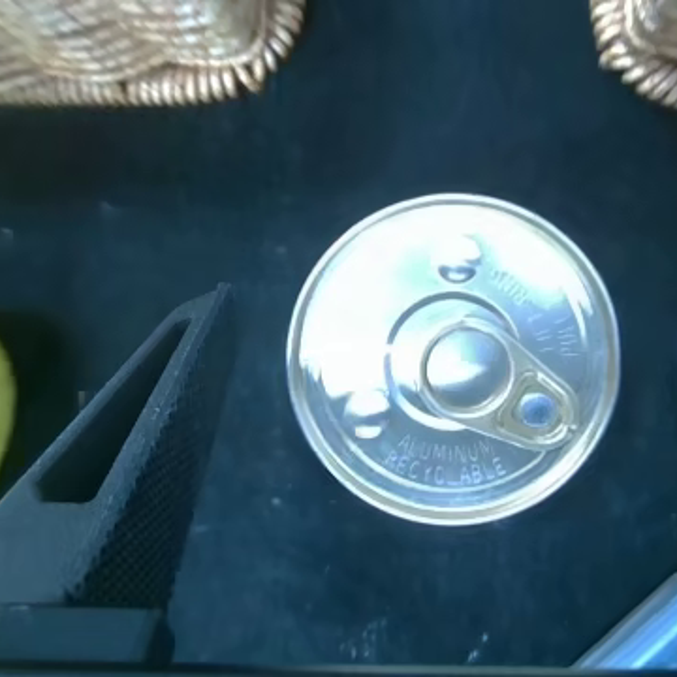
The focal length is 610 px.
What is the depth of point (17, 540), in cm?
7.3
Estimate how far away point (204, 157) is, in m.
0.153
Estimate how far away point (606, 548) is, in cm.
16.0
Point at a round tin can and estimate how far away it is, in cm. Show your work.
Location: (456, 341)
Edge pixels: (288, 359), (617, 359)
Apparent span = 617 − 288 = 329 px
Real span ≈ 6.5 cm
Depth = focal length × real span / apparent span = 610 × 6.5 / 329 = 12.1 cm
